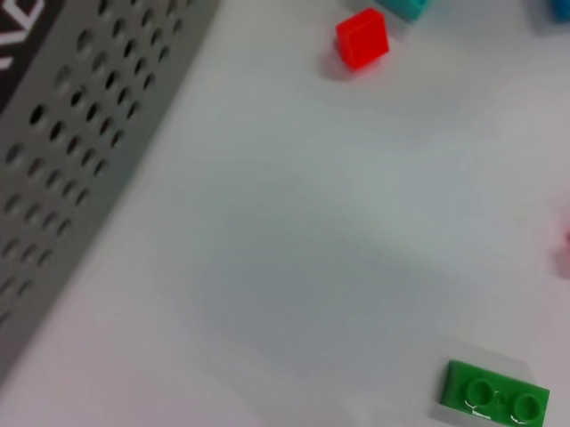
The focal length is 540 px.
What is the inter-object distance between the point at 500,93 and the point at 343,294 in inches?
3.89

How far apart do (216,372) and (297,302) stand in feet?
0.122

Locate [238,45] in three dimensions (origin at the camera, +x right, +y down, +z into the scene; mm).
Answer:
(-16, -67, 214)

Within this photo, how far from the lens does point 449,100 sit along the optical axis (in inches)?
8.28

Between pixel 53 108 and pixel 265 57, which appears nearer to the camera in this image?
pixel 53 108

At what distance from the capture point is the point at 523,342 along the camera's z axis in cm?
19.3

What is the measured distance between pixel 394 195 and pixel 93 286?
0.378ft

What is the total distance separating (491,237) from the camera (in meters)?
0.200

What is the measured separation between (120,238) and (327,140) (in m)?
0.085

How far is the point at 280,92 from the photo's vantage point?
211 mm

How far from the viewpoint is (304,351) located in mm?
192

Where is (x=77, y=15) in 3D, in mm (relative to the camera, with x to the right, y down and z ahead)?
(-45, -45, 121)

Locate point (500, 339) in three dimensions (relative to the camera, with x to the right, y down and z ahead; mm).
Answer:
(78, 43, 193)

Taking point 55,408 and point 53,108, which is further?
point 55,408

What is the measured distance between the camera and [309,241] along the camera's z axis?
20.0 cm

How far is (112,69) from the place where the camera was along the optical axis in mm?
146

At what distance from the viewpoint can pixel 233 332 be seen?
19.3 cm

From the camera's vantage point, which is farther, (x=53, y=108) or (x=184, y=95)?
(x=184, y=95)

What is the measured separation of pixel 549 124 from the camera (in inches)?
8.20

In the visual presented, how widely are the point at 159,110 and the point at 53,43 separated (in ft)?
0.239

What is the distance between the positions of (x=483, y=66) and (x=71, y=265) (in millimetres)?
169
